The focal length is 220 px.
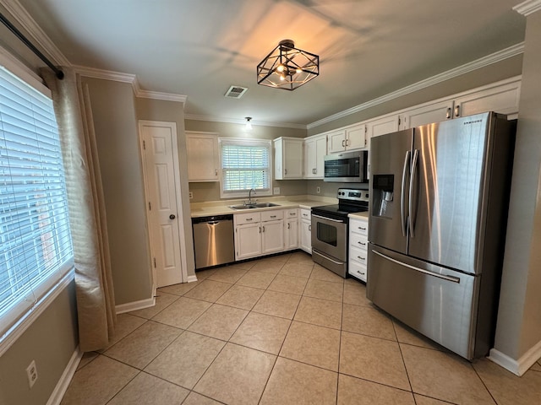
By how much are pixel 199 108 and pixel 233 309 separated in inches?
109

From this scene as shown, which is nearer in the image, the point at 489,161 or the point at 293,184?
the point at 489,161

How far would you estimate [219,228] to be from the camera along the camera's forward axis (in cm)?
335

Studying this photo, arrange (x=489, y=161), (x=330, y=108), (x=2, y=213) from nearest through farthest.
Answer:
(x=2, y=213) < (x=489, y=161) < (x=330, y=108)

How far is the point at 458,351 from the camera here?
5.34 feet

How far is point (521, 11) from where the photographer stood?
144cm

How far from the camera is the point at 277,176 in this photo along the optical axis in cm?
423

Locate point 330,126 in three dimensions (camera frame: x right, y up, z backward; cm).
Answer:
(107, 136, -396)

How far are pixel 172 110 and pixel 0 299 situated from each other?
2.32 m

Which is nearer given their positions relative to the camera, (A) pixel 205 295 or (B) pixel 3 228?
(B) pixel 3 228

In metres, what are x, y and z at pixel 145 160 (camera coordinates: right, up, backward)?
(-1.49, 0.50, -2.66)

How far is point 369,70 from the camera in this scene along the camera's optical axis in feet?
7.37

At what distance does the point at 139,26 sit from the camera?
153 cm

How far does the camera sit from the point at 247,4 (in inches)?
53.8

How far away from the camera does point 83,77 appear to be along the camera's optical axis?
6.69 feet

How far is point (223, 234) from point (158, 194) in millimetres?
1102

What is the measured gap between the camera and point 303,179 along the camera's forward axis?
4.45 meters

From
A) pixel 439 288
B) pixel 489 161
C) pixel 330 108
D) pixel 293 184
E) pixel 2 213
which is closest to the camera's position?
pixel 2 213

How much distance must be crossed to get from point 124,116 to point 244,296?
230cm

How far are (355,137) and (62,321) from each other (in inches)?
140

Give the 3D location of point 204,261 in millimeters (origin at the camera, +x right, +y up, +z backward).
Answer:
(-974, -886, -3311)

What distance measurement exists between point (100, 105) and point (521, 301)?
3729 millimetres

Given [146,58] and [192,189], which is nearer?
[146,58]
